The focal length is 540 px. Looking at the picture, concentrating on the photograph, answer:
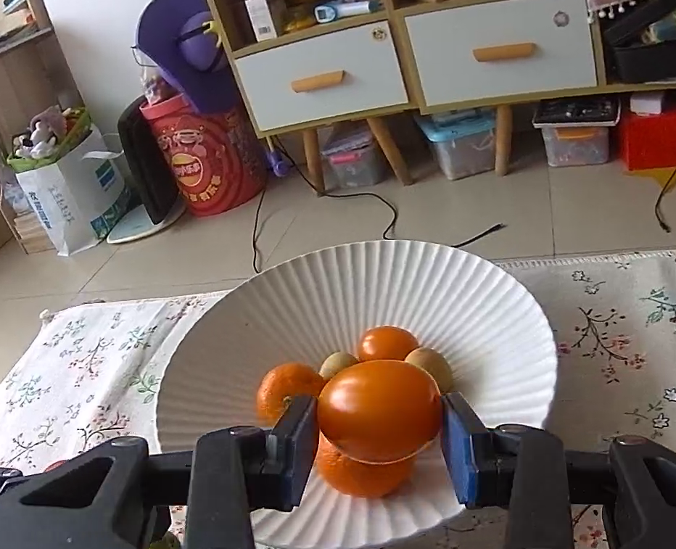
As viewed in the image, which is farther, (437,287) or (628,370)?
(437,287)

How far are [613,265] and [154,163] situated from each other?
1.280 meters

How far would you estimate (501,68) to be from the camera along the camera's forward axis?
965mm

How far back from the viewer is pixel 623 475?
73mm

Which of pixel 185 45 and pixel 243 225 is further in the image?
pixel 243 225

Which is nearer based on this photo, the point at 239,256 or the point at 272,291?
the point at 272,291

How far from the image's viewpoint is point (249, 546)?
61mm

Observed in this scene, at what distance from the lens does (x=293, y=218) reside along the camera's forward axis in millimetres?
1260

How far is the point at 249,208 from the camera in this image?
1376 mm

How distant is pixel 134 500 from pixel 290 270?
0.902 ft

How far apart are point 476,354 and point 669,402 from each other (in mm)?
107

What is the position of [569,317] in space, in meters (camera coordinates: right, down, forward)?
(0.137, 0.025, 0.300)

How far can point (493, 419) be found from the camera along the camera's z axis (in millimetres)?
231

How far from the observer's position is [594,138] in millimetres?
1017

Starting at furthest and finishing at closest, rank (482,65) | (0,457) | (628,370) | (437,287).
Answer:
(482,65)
(0,457)
(437,287)
(628,370)

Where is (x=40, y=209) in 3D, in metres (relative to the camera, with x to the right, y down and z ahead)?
(-0.924, -0.200, 1.483)

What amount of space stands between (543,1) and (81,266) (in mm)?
1381

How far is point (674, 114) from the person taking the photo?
89.5 centimetres

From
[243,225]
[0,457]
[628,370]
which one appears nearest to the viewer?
[628,370]

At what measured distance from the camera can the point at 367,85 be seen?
3.498ft

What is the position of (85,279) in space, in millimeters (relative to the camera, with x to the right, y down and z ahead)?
(-705, 12, 1389)

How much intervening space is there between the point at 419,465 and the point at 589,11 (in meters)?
0.941

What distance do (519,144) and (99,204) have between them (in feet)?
3.958
